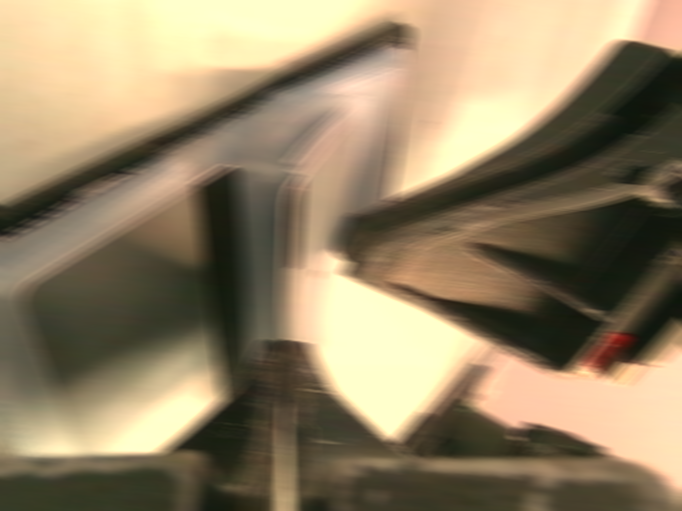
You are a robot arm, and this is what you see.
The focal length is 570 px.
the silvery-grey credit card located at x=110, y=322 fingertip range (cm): 5
